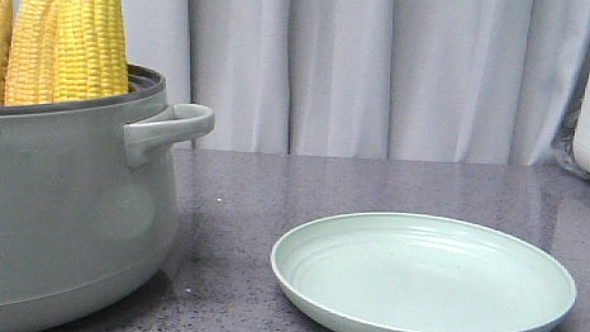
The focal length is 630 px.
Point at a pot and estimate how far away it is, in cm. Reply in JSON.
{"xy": [33, 213], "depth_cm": 31.8}
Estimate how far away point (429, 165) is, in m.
0.799
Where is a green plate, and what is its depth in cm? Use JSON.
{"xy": [424, 285], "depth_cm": 44.4}
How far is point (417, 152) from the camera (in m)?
0.819
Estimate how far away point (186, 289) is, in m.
0.437
